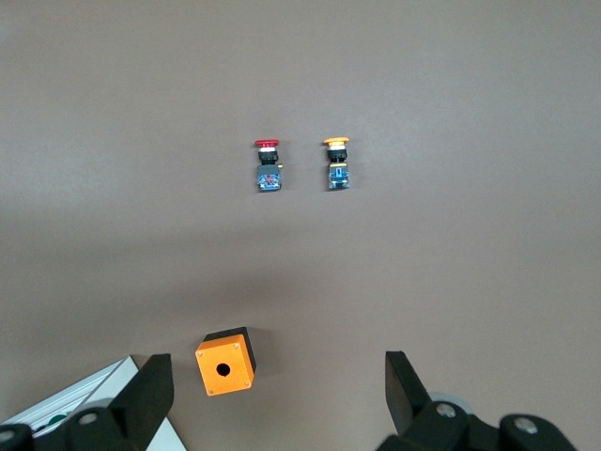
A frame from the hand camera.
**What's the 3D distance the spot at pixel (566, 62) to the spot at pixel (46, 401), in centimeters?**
Estimated: 98.2 centimeters.

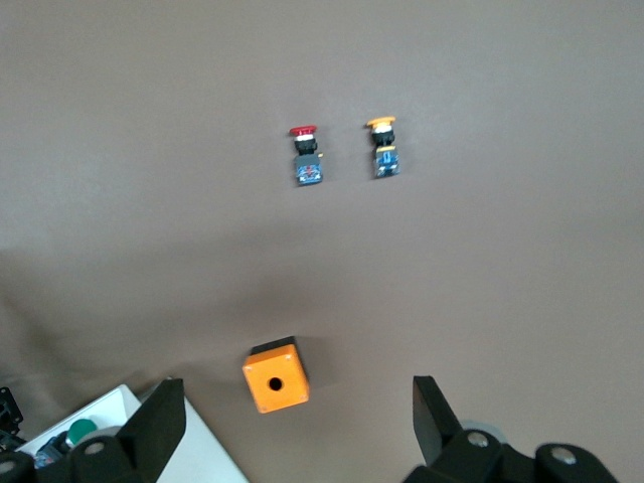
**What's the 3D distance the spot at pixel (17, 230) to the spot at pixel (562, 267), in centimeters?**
Estimated: 82.0 centimeters.

